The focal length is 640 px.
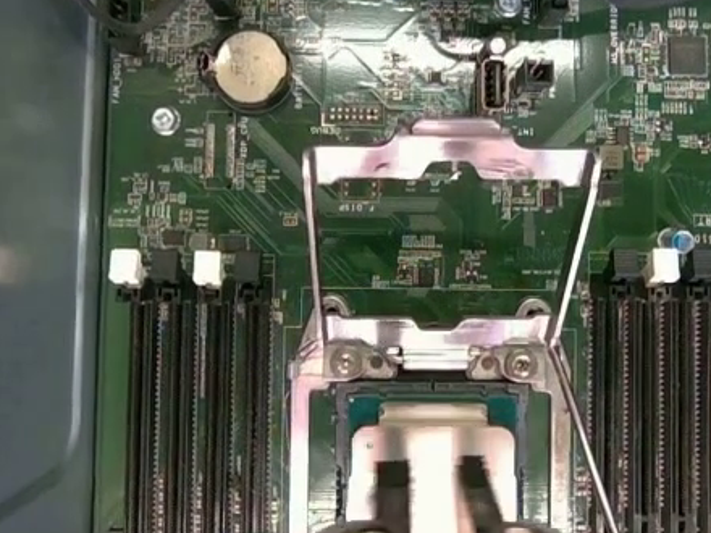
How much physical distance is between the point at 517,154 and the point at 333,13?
3.14 inches

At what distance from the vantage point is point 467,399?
17.0 cm

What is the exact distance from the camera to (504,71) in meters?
0.17

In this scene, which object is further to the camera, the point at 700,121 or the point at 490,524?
the point at 700,121

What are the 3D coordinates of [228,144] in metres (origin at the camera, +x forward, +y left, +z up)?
(0.177, 0.035, 0.034)

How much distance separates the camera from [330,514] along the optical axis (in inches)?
6.85

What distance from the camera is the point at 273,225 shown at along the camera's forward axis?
0.18 m

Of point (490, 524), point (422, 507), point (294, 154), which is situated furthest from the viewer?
point (294, 154)

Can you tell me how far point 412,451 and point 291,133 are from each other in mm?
91

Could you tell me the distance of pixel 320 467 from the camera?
0.17 m

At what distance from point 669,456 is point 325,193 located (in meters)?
0.12

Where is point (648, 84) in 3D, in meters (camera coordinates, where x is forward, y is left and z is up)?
(0.173, -0.083, 0.051)

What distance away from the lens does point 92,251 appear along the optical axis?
6.93 inches

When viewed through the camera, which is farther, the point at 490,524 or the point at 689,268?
the point at 689,268

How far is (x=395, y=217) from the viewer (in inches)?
6.93

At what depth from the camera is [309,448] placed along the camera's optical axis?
17.5 centimetres

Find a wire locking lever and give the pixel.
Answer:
(588, 462)

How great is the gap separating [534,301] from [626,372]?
0.03 meters
